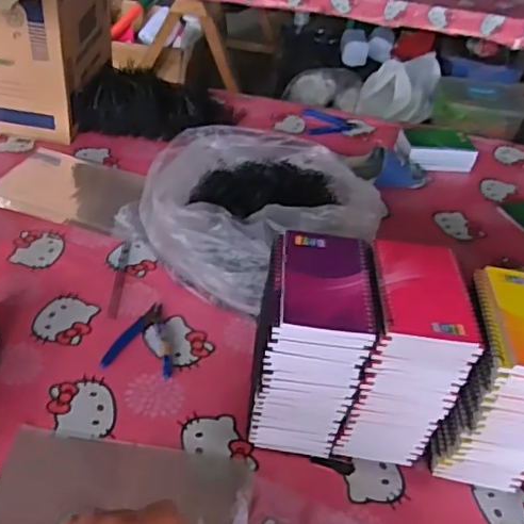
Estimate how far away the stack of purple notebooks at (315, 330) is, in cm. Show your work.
Edge pixels: (333, 236), (300, 455)
True span parallel to the image plane ≈ 22.9 cm
Apparent span = √((333 − 300)² + (455 − 236)²) = 221 px
Focal length ≈ 600 px
Distance = focal length × true span ÷ apparent span = 600 × 22.9 ÷ 221 = 62.2 cm
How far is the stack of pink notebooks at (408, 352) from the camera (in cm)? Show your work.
Edge pixels: (437, 246), (395, 464)
True span parallel to the image plane ≈ 23.3 cm
Apparent span = √((437 − 395)² + (464 − 246)²) = 222 px
Distance = focal length × true span ÷ apparent span = 600 × 23.3 ÷ 222 = 63.0 cm
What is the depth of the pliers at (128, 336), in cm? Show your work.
Edge pixels: (162, 304), (162, 375)
True span parallel to the image plane ≈ 8.9 cm
Apparent span = 375 − 304 = 71 px
Distance = focal length × true span ÷ apparent span = 600 × 8.9 ÷ 71 = 75.2 cm
